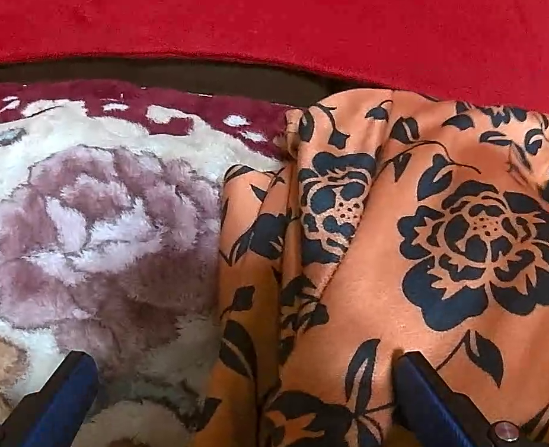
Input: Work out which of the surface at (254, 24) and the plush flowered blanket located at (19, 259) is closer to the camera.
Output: The plush flowered blanket located at (19, 259)
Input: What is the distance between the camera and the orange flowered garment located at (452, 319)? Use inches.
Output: 4.3 inches
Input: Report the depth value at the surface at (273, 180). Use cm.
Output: 17.7 centimetres
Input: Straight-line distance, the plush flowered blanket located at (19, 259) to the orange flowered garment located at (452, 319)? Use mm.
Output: 178 millimetres
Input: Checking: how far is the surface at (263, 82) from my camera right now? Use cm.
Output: 30.7 centimetres
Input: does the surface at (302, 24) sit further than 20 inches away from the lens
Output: No
